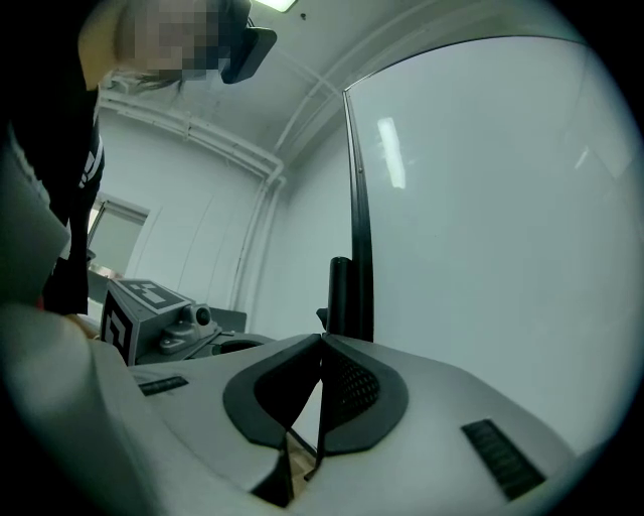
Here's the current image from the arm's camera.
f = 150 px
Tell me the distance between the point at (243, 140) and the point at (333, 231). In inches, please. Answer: 55
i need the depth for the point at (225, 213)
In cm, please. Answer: 135
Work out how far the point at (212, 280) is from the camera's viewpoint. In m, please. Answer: 1.15
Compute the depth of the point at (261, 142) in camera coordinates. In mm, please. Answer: 1694
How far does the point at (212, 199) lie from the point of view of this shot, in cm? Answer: 129
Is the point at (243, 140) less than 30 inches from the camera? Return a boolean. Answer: false
